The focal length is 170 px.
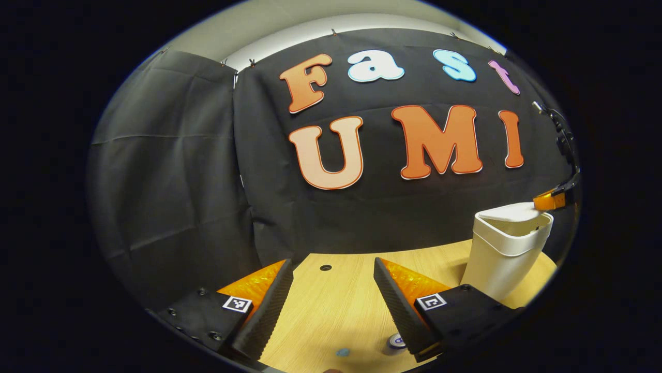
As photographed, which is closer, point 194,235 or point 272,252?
point 194,235

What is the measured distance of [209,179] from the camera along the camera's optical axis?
0.582 meters

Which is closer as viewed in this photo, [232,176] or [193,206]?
[193,206]

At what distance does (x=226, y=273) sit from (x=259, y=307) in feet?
2.350

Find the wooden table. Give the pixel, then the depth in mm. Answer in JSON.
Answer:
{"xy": [336, 306], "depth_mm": 398}

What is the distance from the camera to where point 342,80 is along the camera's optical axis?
1.887 ft

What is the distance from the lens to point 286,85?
2.189 feet

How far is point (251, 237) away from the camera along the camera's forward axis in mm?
748

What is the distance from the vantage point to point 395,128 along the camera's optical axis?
1.854 feet

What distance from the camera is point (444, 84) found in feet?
1.354

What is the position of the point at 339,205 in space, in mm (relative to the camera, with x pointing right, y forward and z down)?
(36, 714, 74)

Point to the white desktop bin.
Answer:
[504,254]

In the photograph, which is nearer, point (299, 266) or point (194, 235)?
point (194, 235)

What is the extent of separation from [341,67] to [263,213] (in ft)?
2.871

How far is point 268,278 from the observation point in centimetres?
10.9

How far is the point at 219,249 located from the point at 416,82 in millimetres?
1154

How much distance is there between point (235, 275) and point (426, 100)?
46.82 inches

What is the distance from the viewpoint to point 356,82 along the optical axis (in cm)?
56.1

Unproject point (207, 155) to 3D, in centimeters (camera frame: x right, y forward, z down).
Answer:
(-55.6, 58.3, -18.0)
